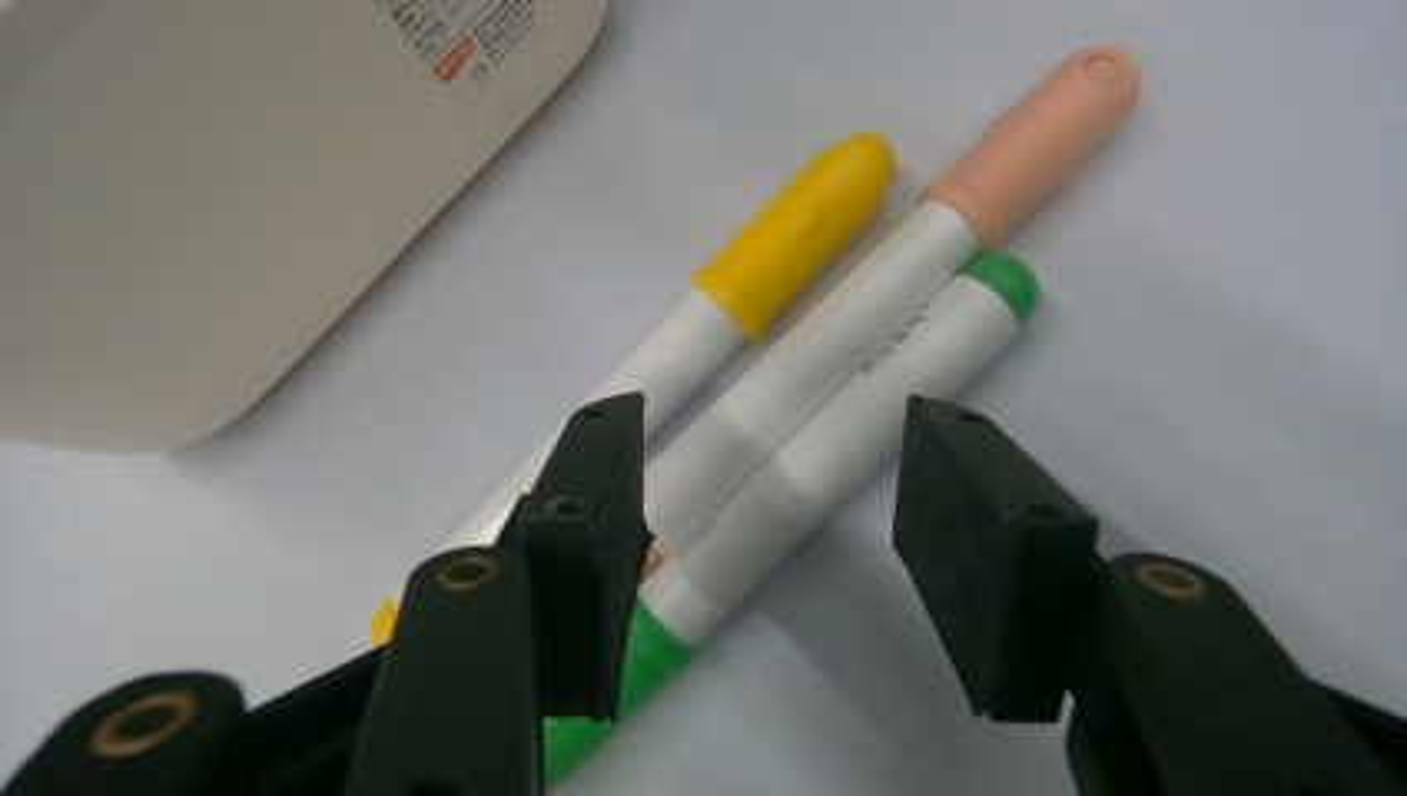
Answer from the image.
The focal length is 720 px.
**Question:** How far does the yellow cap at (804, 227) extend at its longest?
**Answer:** 0.05 m

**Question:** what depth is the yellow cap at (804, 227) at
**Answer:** 0.14 m

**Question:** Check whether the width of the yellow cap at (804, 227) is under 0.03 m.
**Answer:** yes

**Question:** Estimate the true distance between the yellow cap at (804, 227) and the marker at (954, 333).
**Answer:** 0.03 m

